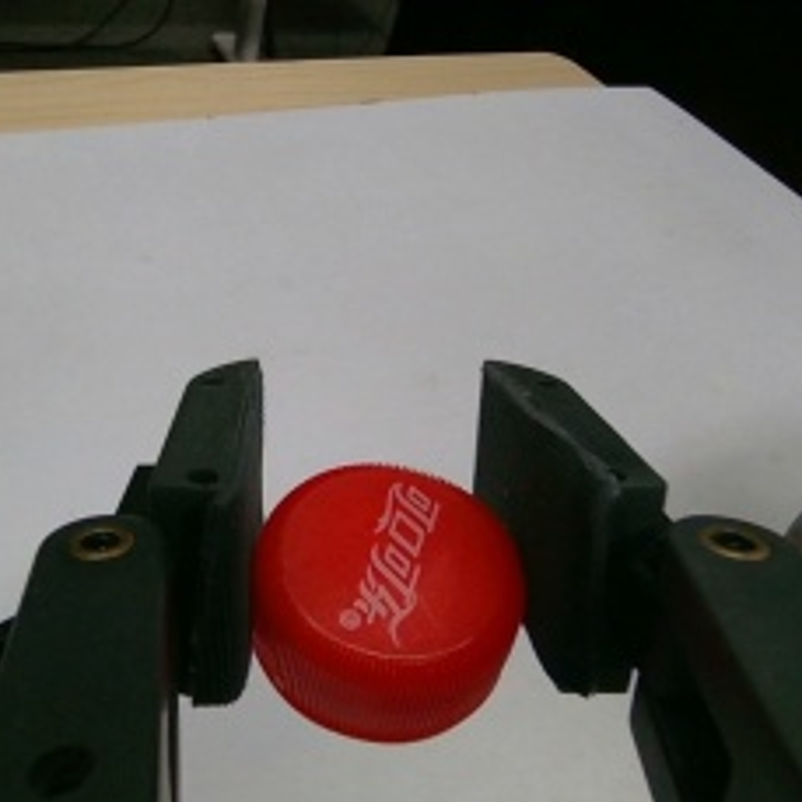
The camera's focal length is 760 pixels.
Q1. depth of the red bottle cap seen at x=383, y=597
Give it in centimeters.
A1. 8.3 centimeters, roughly.

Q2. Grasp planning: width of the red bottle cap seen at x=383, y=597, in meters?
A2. Looks like 0.030 meters.

